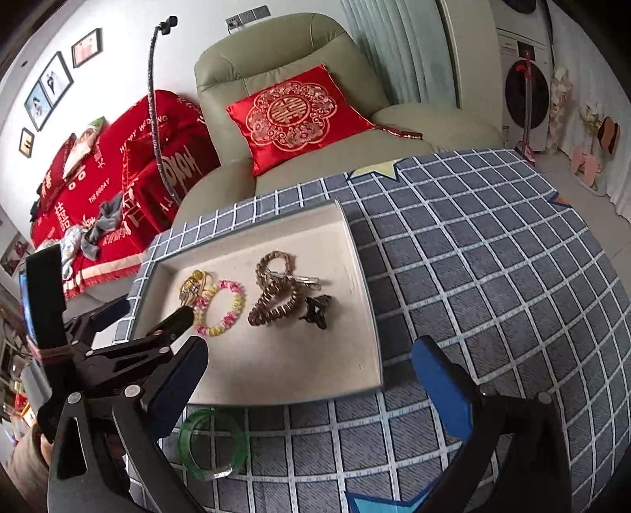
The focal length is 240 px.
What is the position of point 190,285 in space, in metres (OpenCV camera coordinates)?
(-0.157, 0.021, 0.295)

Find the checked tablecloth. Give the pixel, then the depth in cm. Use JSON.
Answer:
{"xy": [493, 284], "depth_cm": 18.3}

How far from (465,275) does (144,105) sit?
64.43 inches

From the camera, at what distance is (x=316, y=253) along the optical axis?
0.894 ft

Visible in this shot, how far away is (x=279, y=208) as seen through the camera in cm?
35.9

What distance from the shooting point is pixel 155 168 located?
73.1cm

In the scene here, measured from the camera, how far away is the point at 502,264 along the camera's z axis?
0.623 feet

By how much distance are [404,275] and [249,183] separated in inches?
23.55

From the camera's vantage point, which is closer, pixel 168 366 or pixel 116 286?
pixel 168 366

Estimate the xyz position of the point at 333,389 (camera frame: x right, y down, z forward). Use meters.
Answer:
(0.019, 0.096, 0.178)

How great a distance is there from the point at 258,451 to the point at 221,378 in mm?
82

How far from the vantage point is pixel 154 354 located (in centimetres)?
12.4

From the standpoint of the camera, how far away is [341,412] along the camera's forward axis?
6.50 inches

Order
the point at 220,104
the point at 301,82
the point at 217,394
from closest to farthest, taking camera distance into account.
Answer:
the point at 217,394
the point at 301,82
the point at 220,104

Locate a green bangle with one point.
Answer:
(213, 444)

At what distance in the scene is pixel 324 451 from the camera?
0.15m

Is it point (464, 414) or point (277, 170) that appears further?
point (277, 170)

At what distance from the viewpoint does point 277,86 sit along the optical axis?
0.70 meters

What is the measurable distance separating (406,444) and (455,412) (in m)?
0.11
